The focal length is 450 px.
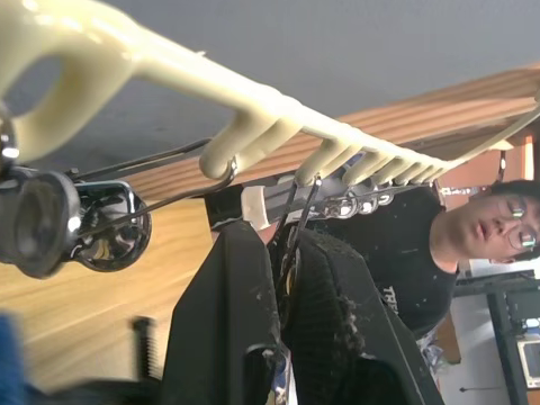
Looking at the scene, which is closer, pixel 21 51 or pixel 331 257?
pixel 21 51

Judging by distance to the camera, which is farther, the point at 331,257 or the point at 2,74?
the point at 331,257

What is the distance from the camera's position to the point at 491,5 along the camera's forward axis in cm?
56.3

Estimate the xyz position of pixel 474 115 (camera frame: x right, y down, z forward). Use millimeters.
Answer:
(169, -72, 379)

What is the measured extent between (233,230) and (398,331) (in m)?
0.035

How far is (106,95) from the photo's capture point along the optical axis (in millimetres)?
67

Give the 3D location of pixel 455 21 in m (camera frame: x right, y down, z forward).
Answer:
(0.238, -0.233, 0.589)

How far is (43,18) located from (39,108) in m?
0.021

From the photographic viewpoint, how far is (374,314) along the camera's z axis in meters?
0.069

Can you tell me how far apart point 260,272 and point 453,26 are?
0.624 m

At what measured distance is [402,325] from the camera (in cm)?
7.0

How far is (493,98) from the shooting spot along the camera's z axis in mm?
368

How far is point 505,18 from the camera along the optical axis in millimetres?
578

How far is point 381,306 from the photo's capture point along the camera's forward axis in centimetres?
7.1

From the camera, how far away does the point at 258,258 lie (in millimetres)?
77

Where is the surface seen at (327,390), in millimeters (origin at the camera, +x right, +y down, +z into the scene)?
(8, 28, 65)

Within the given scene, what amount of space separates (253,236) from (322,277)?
0.051ft

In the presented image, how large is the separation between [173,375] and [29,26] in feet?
0.164

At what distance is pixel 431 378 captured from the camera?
0.065m

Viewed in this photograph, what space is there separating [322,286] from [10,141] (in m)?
0.056
